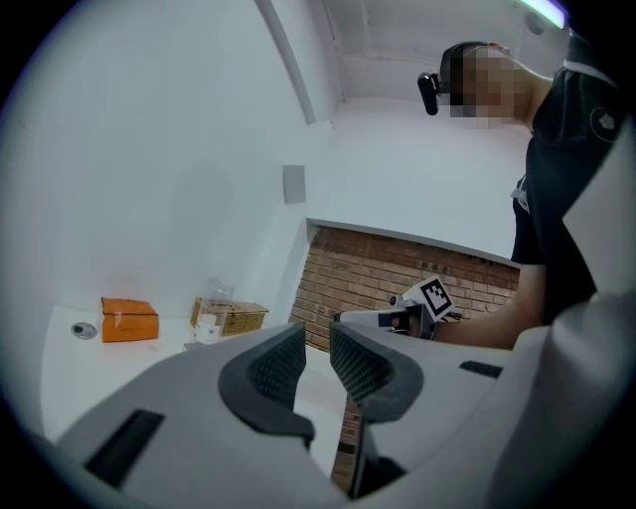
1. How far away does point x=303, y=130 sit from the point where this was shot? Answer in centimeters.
Somewhere near 85.6 cm.
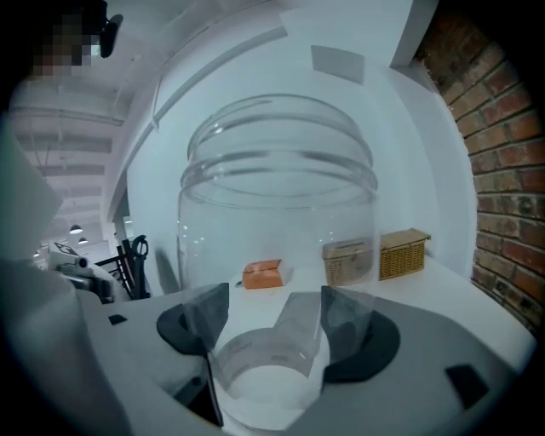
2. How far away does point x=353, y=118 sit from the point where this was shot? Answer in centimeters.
Somewhere near 36.7 cm.
